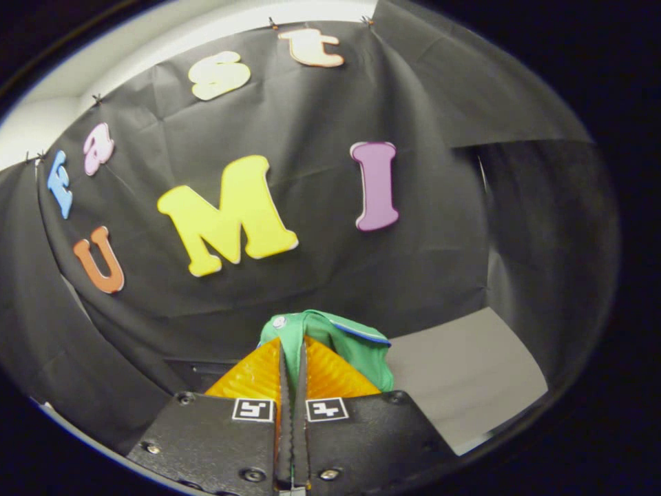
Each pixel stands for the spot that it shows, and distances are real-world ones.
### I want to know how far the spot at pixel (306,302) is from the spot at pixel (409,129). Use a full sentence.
Measured in 3D, the distance from the spot at pixel (306,302) to the spot at pixel (409,129) is 69.7 cm.

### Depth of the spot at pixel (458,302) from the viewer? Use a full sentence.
The distance between the lens and the spot at pixel (458,302) is 68.3 cm.

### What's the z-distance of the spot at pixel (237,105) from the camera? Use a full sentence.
Measured from the camera, the spot at pixel (237,105) is 45.2 cm away.

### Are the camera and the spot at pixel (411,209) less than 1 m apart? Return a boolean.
true

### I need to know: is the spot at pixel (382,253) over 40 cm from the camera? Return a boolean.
true

